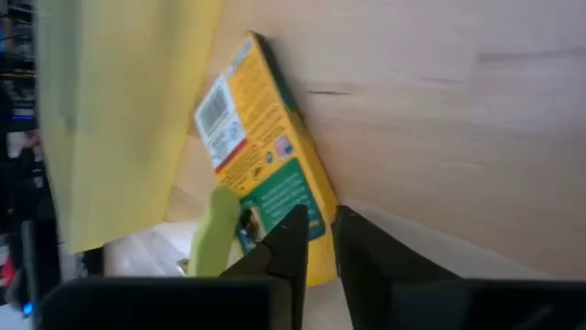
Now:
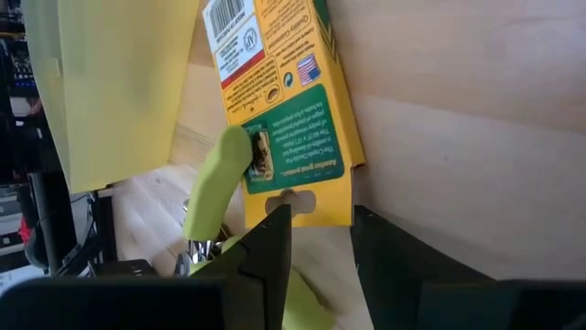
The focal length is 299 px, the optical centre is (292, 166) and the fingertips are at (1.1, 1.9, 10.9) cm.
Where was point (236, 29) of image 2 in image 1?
[223, 124]
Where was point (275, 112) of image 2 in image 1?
[262, 187]
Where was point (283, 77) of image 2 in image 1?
[265, 156]
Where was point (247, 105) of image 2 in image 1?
[238, 186]
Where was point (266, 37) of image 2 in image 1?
[247, 126]
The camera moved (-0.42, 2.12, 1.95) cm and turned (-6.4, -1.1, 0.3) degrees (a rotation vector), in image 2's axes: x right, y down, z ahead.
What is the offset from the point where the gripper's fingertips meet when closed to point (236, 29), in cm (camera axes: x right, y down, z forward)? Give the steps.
In image 1: (223, 124)
Lens distortion: small
Corrected for the turn = (223, 124) rotated by (6.4, 1.1, -0.3) degrees = (227, 90)
Parallax in y = 90 - 29 = 61 px
Pixels from centre = 90 - 166 = -76 px
Depth = (focal length * move down - pixels from centre * move ahead) / parallax = (299 * 2.12 - (-76) * 1.95) / 61 = (633.88 - (-148.2)) / 61 = 782.08 / 61 = 12.8 cm
Right of the camera = (x - centre x) * depth / focal length = (236 - 292) * 12.8 / 299 = -2.4 cm
Down from the camera = (y - centre y) * depth / focal length = (29 - 166) * 12.8 / 299 = -5.9 cm
From the fingertips = (right, down, depth) - fingertips = (-2.4, -5.9, 12.8) - (1.1, 1.9, 10.9) = (-3.5, -7.8, 1.9) cm
Would closing now pinch that exact spot? no
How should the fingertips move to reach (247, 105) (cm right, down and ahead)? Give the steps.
In image 1: (238, 186)
Lens distortion: small
Corrected for the turn = (238, 186) rotated by (6.4, 1.1, -0.3) degrees = (244, 153)
Parallax in y = 153 - 105 = 48 px
Pixels from centre = 153 - 166 = -13 px
Depth = (focal length * move down - pixels from centre * move ahead) / parallax = (299 * 2.12 - (-13) * 1.95) / 48 = (633.88 - (-25.35)) / 48 = 659.23 / 48 = 13.7 cm
Right of the camera = (x - centre x) * depth / focal length = (247 - 292) * 13.7 / 299 = -2.1 cm
Down from the camera = (y - centre y) * depth / focal length = (105 - 166) * 13.7 / 299 = -2.8 cm
From the fingertips = (right, down, depth) - fingertips = (-2.1, -2.8, 13.7) - (1.1, 1.9, 10.9) = (-3.2, -4.7, 2.8) cm
Would closing now pinch that exact spot? no
